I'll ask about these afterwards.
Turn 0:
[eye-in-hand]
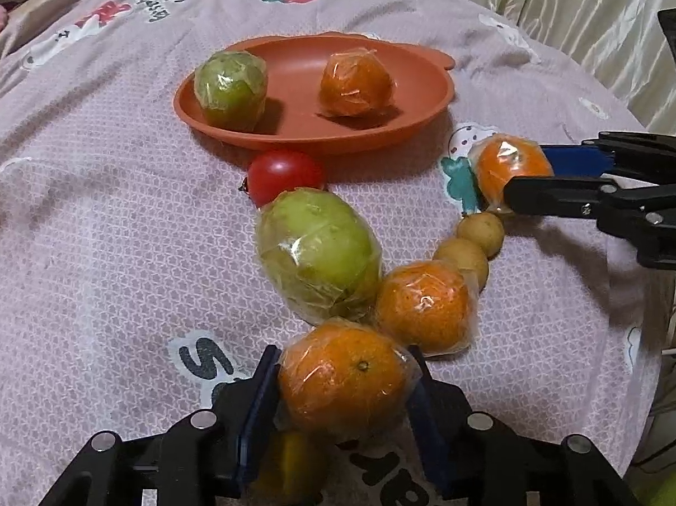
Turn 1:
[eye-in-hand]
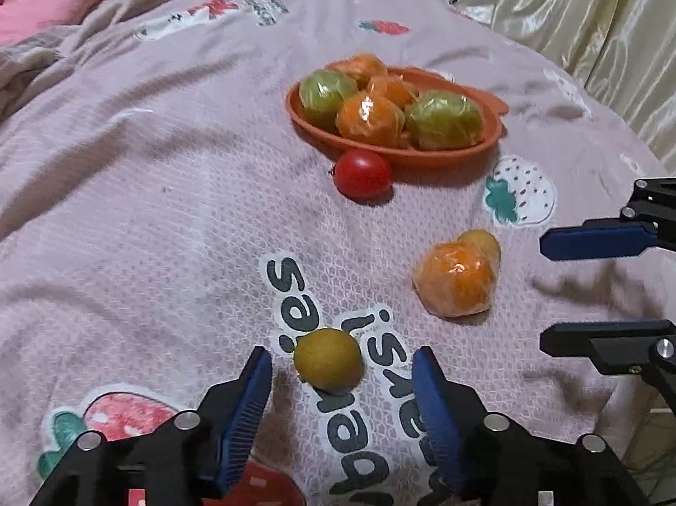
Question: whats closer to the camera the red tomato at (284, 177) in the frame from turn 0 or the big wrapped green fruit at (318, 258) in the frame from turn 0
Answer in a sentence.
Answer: In the depth comparison of the red tomato at (284, 177) in the frame from turn 0 and the big wrapped green fruit at (318, 258) in the frame from turn 0, the closer one is the big wrapped green fruit.

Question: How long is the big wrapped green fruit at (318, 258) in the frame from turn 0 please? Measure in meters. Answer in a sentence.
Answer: Tip to tip, the big wrapped green fruit at (318, 258) in the frame from turn 0 measures about 0.05 meters.

